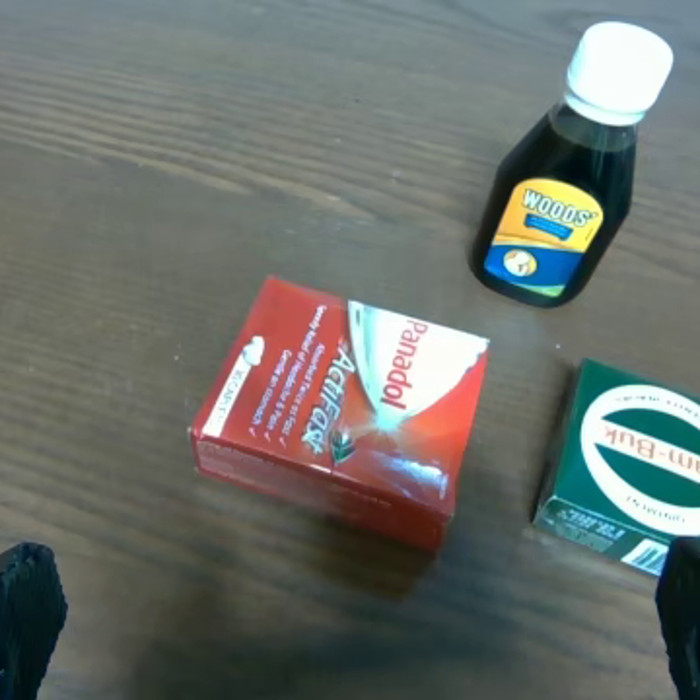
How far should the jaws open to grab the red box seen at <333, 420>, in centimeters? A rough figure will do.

8cm.

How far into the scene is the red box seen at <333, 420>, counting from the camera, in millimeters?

204mm.

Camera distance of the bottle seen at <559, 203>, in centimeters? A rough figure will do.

24cm.

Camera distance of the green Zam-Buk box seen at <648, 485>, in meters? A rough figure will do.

0.21m.

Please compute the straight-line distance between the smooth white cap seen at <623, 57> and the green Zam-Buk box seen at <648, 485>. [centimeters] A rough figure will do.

14cm.

